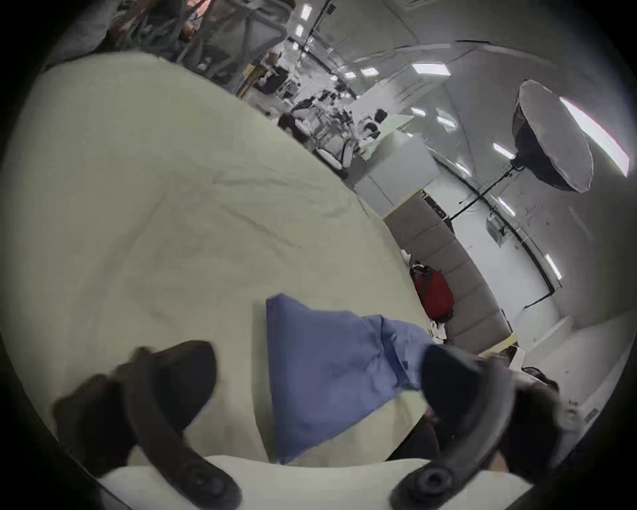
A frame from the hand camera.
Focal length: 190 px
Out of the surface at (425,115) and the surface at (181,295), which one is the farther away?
The surface at (425,115)
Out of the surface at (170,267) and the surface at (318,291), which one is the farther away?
The surface at (318,291)
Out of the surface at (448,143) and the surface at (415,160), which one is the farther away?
The surface at (448,143)
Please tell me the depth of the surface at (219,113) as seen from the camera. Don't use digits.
Three hundred eighty-eight millimetres
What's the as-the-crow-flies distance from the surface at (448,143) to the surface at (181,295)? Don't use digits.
Nine thousand two hundred sixty-eight millimetres
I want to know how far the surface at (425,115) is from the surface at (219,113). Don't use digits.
Eight thousand one hundred sixty-four millimetres
